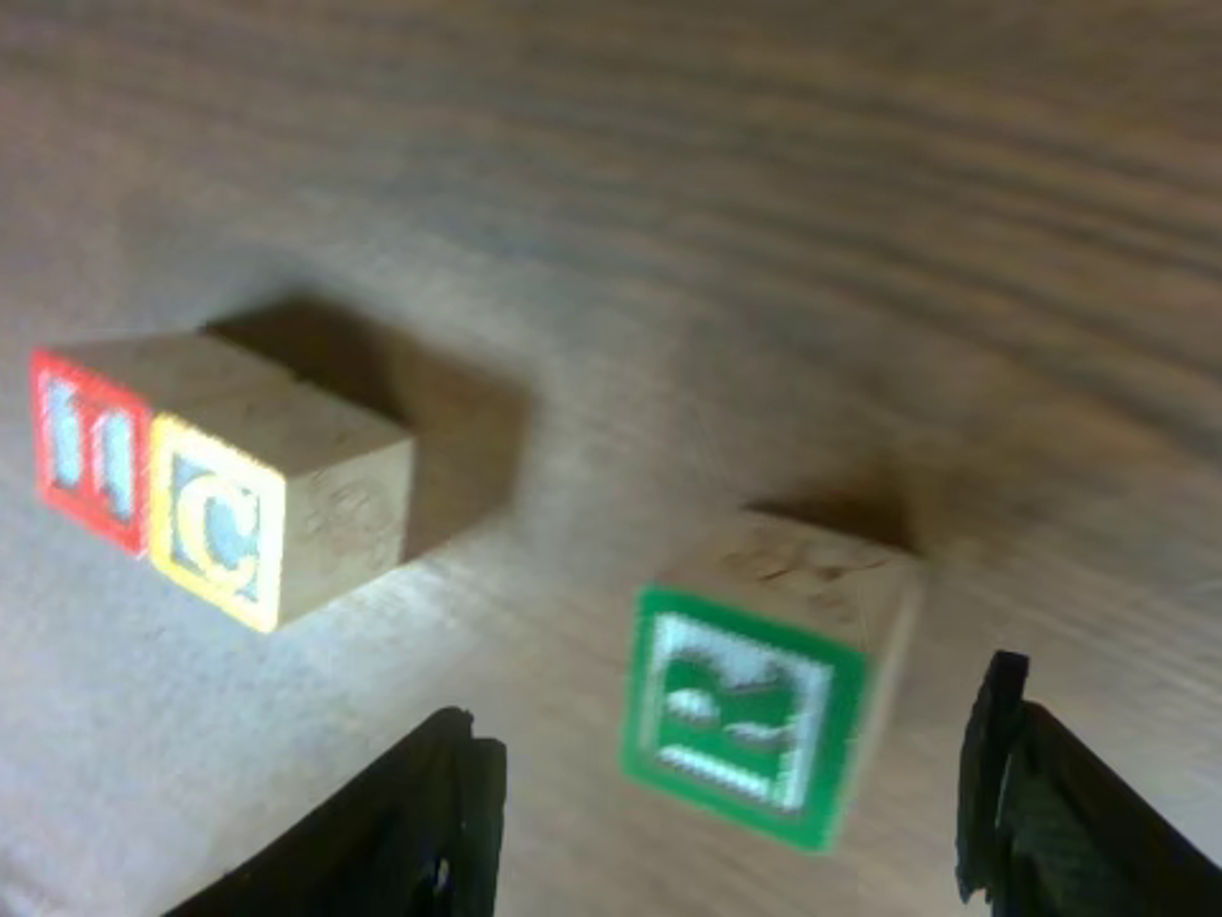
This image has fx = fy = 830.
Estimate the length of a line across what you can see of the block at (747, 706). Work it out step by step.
Real size ≈ 4.0 cm
Edge pixels: (715, 810), (804, 525)
Apparent size = √((804 - 715)² + (810 - 525)²) = 299 px
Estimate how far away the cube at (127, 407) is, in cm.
15.0
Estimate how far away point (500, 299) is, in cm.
13.6
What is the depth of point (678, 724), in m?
0.105
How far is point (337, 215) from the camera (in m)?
0.146
